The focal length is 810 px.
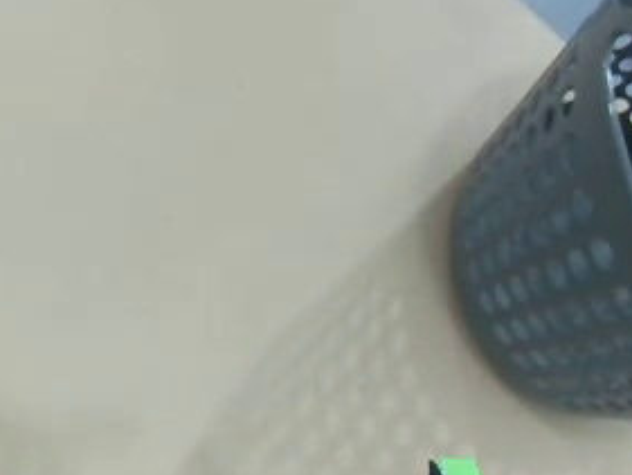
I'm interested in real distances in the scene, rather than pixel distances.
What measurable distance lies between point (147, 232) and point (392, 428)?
0.598 ft

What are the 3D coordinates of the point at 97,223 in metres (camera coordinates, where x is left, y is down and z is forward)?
(0.121, -0.008, 0.444)

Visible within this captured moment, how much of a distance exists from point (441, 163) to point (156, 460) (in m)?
0.26

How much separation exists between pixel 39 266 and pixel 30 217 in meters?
0.03

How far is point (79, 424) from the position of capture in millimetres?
414

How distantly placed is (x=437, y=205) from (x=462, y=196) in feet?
0.08

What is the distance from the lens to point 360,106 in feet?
1.70

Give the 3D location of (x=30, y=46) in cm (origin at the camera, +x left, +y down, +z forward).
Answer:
(16.8, -11.5, 45.7)

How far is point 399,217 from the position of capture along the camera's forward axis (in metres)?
0.51

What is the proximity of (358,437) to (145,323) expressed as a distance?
0.14 m

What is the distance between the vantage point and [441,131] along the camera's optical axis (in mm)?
533

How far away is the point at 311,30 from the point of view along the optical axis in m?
0.52

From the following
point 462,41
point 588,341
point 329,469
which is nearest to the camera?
point 588,341

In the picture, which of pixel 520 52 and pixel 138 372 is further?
pixel 520 52

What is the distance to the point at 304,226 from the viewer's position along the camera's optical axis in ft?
1.59

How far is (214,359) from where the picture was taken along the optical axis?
0.45m

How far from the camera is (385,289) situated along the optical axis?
49.1cm

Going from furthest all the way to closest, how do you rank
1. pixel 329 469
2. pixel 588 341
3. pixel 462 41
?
pixel 462 41 > pixel 329 469 > pixel 588 341

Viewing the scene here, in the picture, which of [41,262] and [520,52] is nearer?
[41,262]

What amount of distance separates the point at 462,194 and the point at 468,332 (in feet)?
0.28

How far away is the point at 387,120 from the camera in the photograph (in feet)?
1.71

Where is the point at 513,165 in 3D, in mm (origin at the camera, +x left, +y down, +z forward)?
(-104, -37, 417)

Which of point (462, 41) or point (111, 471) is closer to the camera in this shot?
point (111, 471)
